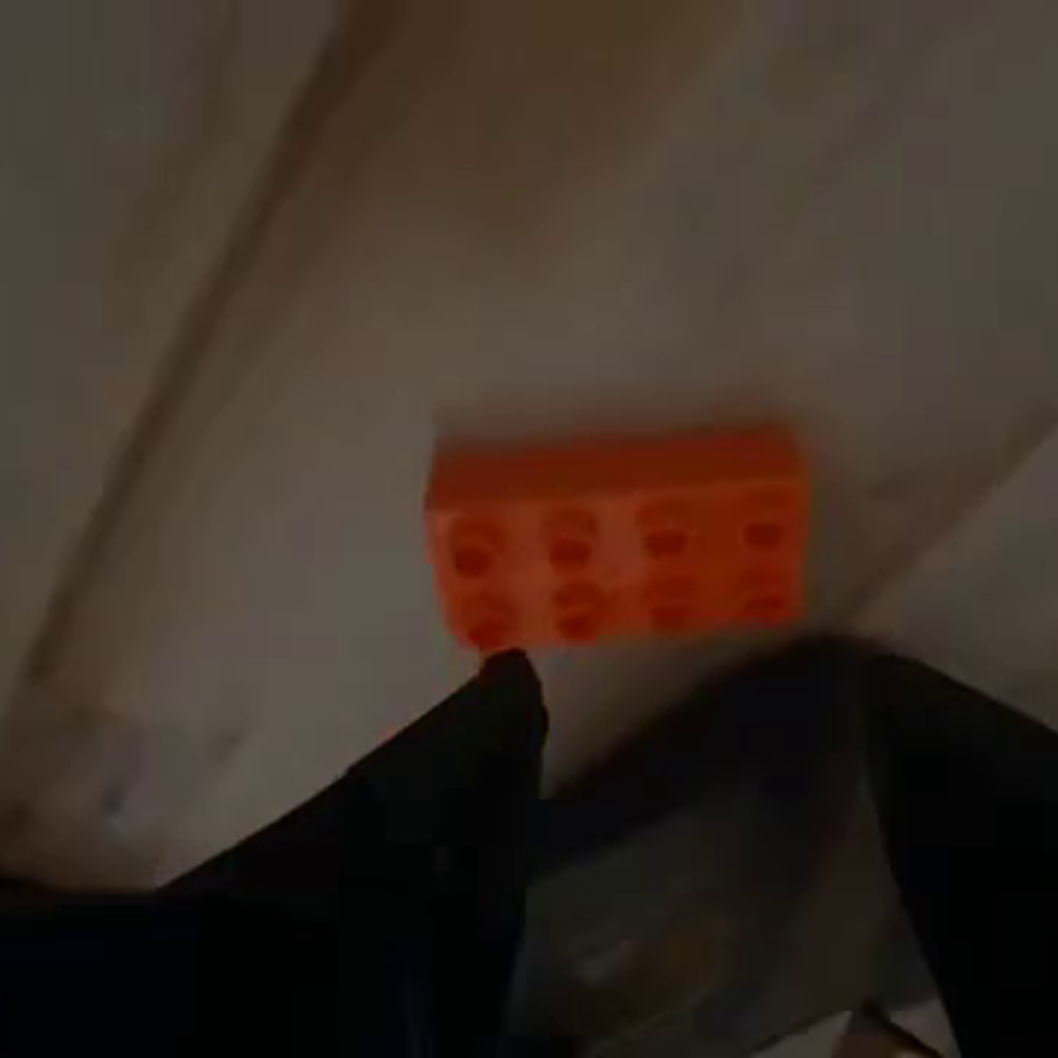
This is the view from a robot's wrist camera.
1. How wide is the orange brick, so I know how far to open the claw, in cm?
3.5 cm
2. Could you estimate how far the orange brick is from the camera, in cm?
16.5 cm
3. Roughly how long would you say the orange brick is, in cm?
6.5 cm
